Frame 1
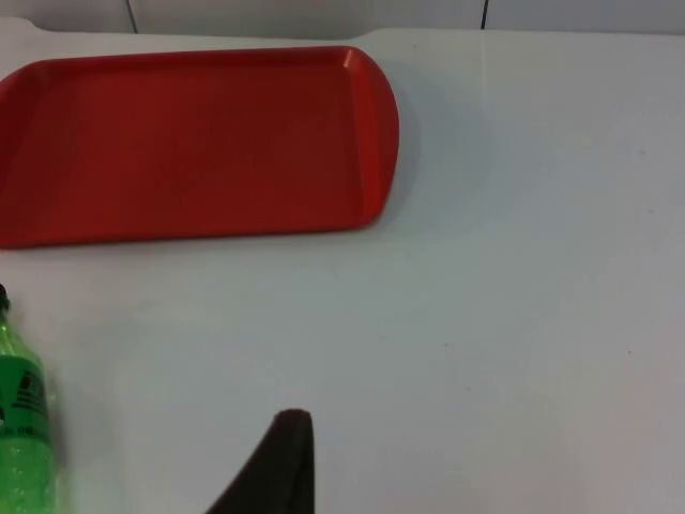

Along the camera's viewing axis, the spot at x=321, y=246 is 52.2cm out.
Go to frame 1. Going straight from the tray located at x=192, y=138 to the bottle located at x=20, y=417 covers 31.7cm.
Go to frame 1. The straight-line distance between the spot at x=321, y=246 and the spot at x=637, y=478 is 27.3cm.
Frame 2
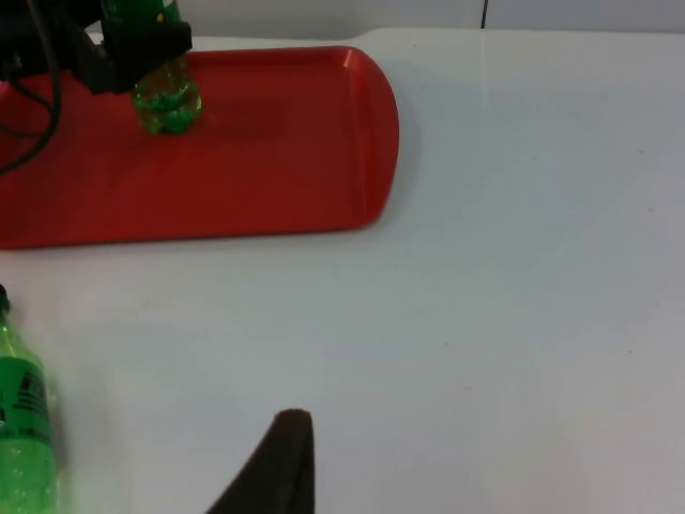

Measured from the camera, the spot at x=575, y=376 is 44.1cm away.
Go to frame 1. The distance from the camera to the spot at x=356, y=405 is 43.2cm.
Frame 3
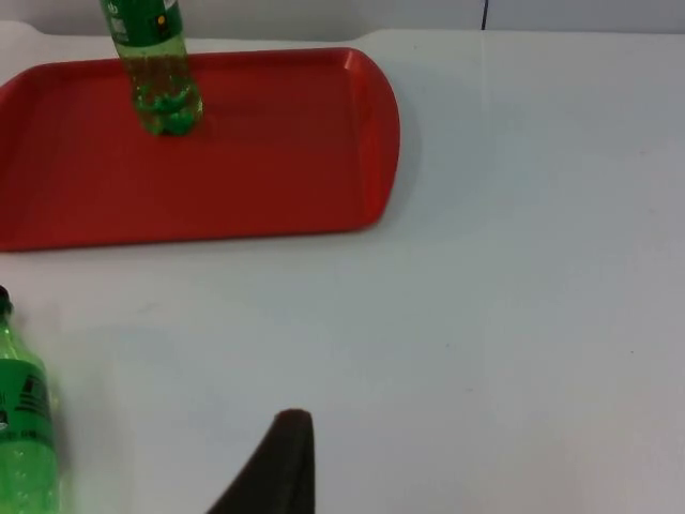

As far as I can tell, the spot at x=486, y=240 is 52.2cm from the camera.
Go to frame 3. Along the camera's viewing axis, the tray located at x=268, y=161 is 58.9cm out.
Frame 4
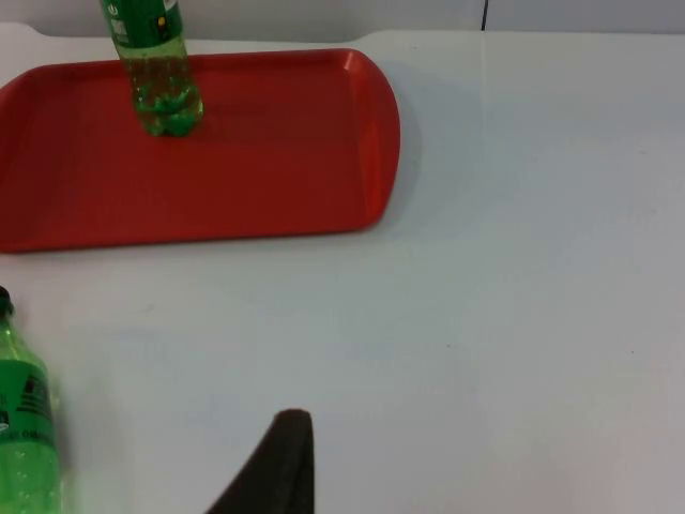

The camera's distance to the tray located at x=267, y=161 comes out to 59.1cm.
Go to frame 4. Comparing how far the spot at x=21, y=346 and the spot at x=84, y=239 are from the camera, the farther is the spot at x=84, y=239.
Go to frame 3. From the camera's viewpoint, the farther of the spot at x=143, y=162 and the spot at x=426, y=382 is the spot at x=143, y=162.
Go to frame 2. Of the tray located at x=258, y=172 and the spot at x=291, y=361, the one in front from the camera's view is the spot at x=291, y=361.
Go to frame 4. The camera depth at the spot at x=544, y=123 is 61.3cm.
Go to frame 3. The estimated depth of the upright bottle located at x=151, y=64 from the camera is 56.1cm.
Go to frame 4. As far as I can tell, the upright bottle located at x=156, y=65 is 56.3cm from the camera.
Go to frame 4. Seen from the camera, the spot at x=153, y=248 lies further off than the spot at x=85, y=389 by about 8.0cm.
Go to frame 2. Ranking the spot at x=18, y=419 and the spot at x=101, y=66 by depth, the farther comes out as the spot at x=101, y=66.
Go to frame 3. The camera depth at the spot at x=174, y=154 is 59.9cm.
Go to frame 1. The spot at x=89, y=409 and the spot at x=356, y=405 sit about 17.7cm from each other.
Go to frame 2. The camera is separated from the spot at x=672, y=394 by 43.1cm.
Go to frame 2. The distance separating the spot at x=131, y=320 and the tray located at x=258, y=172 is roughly 17.7cm.
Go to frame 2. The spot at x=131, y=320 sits 48.1cm from the camera.
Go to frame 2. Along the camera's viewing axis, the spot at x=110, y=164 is 58.9cm out.
